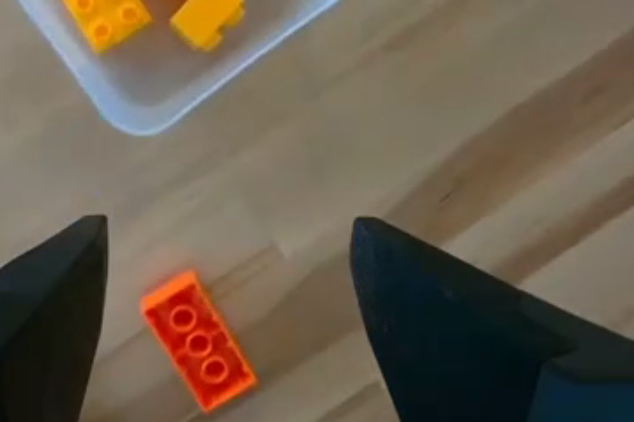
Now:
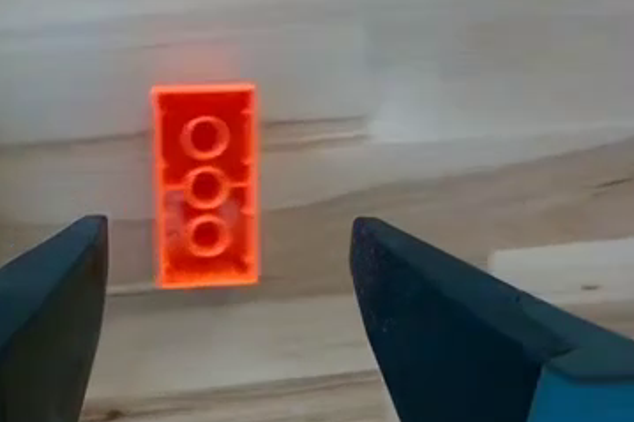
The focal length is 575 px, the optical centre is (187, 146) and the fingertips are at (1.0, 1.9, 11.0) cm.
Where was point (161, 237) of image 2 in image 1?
[188, 383]
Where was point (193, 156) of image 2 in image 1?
[182, 331]
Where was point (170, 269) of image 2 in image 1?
[203, 398]
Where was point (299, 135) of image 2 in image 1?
[237, 277]
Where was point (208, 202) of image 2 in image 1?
[204, 351]
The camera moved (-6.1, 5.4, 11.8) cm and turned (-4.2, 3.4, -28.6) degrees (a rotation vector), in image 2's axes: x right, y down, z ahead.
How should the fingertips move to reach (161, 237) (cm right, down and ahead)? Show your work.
Match in image 1: (188, 383)
Lens distortion: small
Corrected for the turn = (188, 383) rotated by (4.2, -3.4, 28.6) degrees = (54, 302)
Disparity in x = 54 − 161 = -107 px
Pixels from centre = 54 − 187 = -133 px
Depth = (focal length × move right − pixels from centre × move ahead) / disparity = (575 × (-6.1) − (-133) × 11.8) / (-107) = (-3507.5 − (-1569.4)) / (-107) = -1938.1 / (-107) = 18.1 cm
Right of the camera = (x − centre x) × depth / focal length = (161 − 187) × 18.1 / 575 = -0.8 cm
Down from the camera = (y − centre y) × depth / focal length = (237 − 146) × 18.1 / 575 = 2.9 cm
From the fingertips = (right, down, depth) − fingertips = (-0.8, 2.9, 18.1) − (1.0, 1.9, 11.0) = (-1.8, 1.0, 7.1) cm
Between the fingers? no
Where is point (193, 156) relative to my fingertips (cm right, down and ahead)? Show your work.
Match in image 1: (182, 331)
Lens distortion: small
Corrected for the turn = (182, 331) rotated by (4.2, -3.4, 28.6) degrees = (73, 255)
Disparity in x = 73 − 193 = -120 px
Pixels from centre = 73 − 187 = -114 px
Depth = (focal length × move right − pixels from centre × move ahead) / disparity = (575 × (-6.1) − (-114) × 11.8) / (-120) = (-3507.5 − (-1345.2)) / (-120) = -2162.3 / (-120) = 18.0 cm
Right of the camera = (x − centre x) × depth / focal length = (193 − 187) × 18.0 / 575 = 0.2 cm
Down from the camera = (y − centre y) × depth / focal length = (156 − 146) × 18.0 / 575 = 0.3 cm
From the fingertips = (right, down, depth) − fingertips = (0.2, 0.3, 18.0) − (1.0, 1.9, 11.0) = (-0.8, -1.6, 7.0) cm
Between the fingers? no
